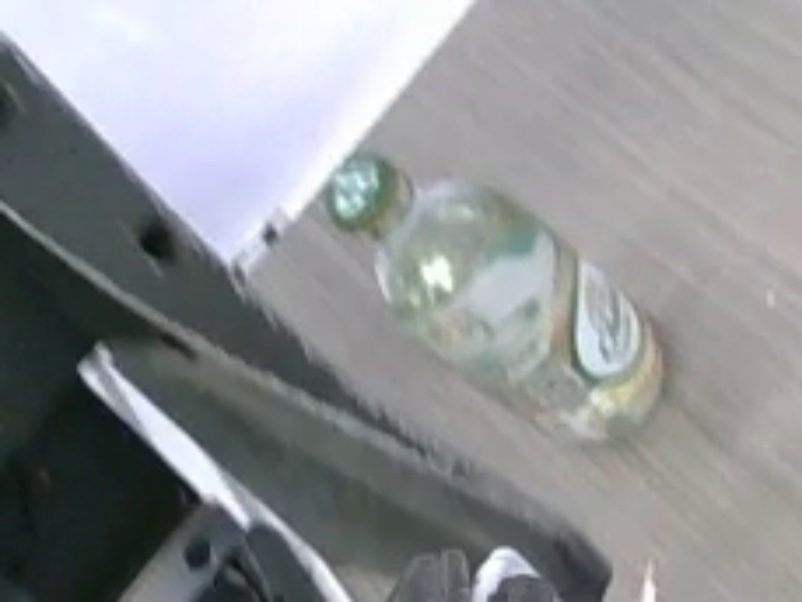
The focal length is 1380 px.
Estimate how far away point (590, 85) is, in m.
0.64
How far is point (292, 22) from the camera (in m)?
0.74
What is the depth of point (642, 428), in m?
0.56
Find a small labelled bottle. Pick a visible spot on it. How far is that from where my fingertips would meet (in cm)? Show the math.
Where the fingertips would meet: pixel (476, 598), depth ≈ 14.9 cm
Small labelled bottle: pixel (478, 278), depth ≈ 47.3 cm
Ahead = object depth − fingertip depth = 47.3 − 14.9 = 32.4 cm
Right of the fingertips ≈ -0.6 cm
Down from the fingertips ≈ -7.1 cm
Distance = √(ahead² + right² + down²) = √(32.4² + (-0.6)² + (-7.1)²) = 33.2 cm
